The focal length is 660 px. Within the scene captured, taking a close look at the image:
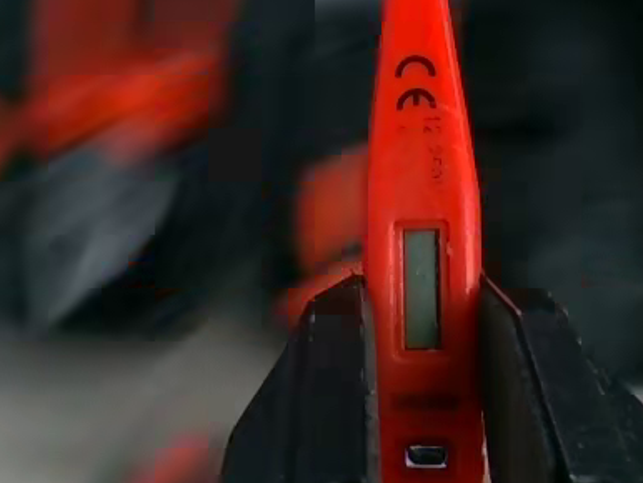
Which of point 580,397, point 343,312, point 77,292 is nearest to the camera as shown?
point 580,397

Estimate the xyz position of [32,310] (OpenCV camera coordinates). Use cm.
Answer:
(-7.7, 1.9, 18.0)

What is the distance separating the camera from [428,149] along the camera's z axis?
92 millimetres

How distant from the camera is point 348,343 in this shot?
0.075 metres

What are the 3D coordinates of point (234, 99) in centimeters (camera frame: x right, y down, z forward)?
(-2.5, -4.1, 19.5)

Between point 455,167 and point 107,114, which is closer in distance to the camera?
point 455,167

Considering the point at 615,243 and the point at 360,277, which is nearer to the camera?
the point at 360,277

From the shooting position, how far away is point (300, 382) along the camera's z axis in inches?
2.75

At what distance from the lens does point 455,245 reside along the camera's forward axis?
0.297 feet

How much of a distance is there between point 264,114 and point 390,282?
0.113m

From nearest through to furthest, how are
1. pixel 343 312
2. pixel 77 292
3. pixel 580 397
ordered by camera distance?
pixel 580 397, pixel 343 312, pixel 77 292

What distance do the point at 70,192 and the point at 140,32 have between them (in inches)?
2.18

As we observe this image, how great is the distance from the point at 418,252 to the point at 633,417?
0.037 meters

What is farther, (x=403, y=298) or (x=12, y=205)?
(x=12, y=205)

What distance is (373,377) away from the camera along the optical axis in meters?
0.072

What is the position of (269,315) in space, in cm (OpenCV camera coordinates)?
(-1.3, 1.9, 17.3)

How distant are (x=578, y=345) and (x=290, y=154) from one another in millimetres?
127

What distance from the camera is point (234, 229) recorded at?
0.596 ft

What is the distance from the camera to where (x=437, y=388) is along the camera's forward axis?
3.52 inches

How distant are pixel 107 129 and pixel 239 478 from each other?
155 millimetres

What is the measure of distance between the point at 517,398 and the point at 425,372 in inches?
0.89

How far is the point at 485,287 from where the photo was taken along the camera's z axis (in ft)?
0.302

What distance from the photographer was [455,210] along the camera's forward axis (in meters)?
0.091
